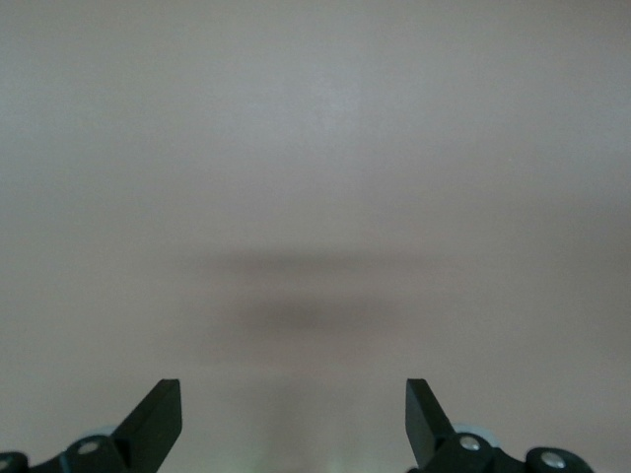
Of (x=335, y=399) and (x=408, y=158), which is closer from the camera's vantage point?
(x=408, y=158)

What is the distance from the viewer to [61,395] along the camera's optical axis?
62.6cm

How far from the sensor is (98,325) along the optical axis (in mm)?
602

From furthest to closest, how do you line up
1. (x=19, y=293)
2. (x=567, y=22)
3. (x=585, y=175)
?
(x=19, y=293) → (x=585, y=175) → (x=567, y=22)

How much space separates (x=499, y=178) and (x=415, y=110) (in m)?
0.158

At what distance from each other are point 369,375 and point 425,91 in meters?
0.440

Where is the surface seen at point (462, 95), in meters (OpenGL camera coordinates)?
(0.202, 0.204, -0.531)

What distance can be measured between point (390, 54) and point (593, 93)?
28.8 centimetres

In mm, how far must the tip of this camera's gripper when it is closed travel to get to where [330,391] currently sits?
492

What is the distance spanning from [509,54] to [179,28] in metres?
0.452

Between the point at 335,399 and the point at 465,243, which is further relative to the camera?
the point at 335,399

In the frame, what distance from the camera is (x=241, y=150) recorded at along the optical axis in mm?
548

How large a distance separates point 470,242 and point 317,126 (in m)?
0.284

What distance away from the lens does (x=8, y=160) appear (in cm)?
55.4

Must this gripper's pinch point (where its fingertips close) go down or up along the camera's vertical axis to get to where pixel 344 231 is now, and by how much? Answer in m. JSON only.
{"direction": "up", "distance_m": 0.077}

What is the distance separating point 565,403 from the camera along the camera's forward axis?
61.9 centimetres

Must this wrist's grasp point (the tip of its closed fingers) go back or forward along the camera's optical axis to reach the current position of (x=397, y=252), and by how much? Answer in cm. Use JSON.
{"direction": "forward", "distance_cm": 41.2}

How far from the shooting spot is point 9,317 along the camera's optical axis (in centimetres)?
60.1

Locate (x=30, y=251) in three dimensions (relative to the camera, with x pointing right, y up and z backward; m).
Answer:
(-0.442, -0.017, -0.580)

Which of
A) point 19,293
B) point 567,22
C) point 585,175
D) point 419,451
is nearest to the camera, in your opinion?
point 419,451

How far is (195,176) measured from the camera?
557 millimetres

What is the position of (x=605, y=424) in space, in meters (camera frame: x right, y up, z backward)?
(0.473, -0.302, -0.625)

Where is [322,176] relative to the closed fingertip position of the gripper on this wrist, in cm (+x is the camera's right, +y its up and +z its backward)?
(1.7, 15.5, -39.1)

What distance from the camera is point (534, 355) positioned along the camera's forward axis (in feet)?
1.981

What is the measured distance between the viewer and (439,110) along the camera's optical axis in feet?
1.757

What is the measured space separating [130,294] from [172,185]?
0.184 meters

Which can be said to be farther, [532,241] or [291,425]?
[291,425]
